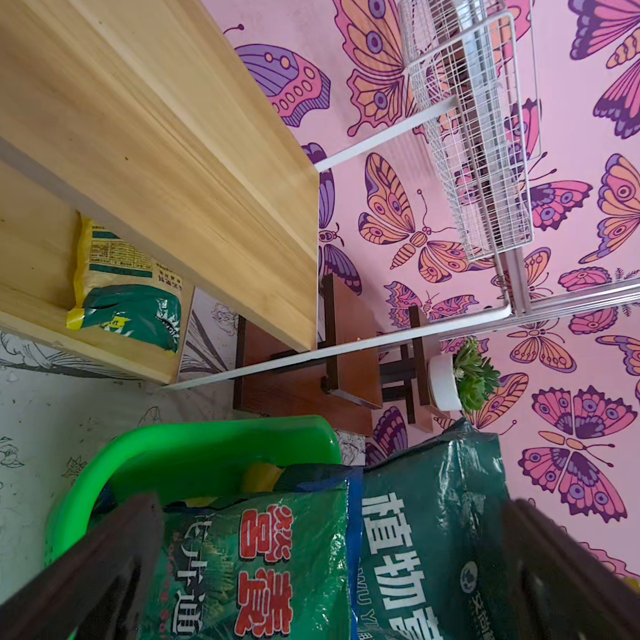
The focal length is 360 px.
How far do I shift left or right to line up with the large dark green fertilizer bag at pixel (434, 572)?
Right by 0.071 meters
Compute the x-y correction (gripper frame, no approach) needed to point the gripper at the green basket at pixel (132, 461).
Left by 0.153 meters / down by 0.131 meters
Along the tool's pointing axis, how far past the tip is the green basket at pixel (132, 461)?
Around 0.137 meters
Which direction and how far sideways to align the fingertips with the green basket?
Left by 0.153 meters
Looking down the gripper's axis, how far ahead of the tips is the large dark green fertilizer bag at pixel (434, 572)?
Around 0.081 meters
